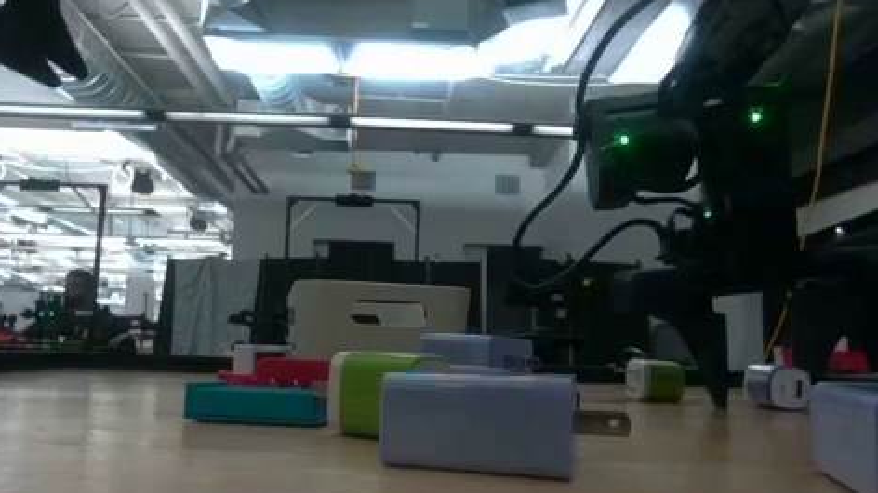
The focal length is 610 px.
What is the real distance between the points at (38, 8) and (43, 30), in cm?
1.7
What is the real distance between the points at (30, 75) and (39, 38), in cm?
6.6
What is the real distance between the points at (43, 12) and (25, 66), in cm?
6.7
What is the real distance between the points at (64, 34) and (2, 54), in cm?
6.6
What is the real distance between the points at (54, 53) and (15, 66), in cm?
5.8
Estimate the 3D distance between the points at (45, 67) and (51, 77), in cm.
0.8
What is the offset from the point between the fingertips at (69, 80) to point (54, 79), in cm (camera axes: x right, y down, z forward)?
-1.9, -0.5, 1.0
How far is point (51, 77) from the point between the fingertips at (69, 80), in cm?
2.3
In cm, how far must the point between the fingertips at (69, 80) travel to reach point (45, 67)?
2.7
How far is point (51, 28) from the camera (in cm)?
49.3
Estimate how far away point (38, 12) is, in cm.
48.4
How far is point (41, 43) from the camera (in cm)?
48.5
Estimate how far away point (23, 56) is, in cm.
53.1
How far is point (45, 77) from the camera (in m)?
0.544
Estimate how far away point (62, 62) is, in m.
0.505
